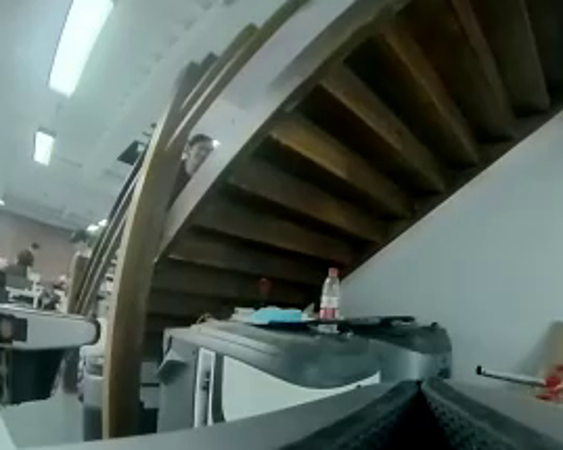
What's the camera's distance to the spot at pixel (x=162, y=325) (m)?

2.12 meters.

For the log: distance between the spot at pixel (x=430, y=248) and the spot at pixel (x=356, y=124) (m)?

0.97 meters.

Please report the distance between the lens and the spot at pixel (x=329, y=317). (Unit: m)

1.10 meters.

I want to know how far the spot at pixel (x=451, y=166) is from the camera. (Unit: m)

1.73 meters.

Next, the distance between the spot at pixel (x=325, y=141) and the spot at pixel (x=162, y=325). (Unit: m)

1.56 meters.

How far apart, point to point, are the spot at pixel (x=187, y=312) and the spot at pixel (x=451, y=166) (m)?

1.88 meters.

